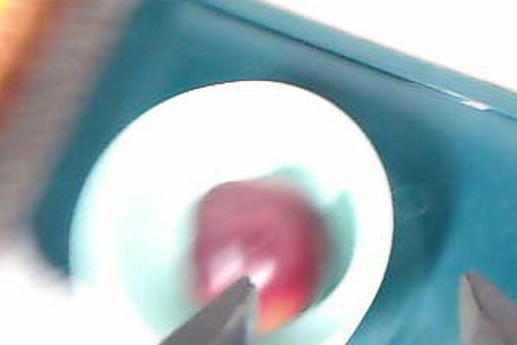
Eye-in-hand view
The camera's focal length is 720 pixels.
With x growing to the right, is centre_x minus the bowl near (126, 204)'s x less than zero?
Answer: no
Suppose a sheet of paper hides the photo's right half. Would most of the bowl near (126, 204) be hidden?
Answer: no
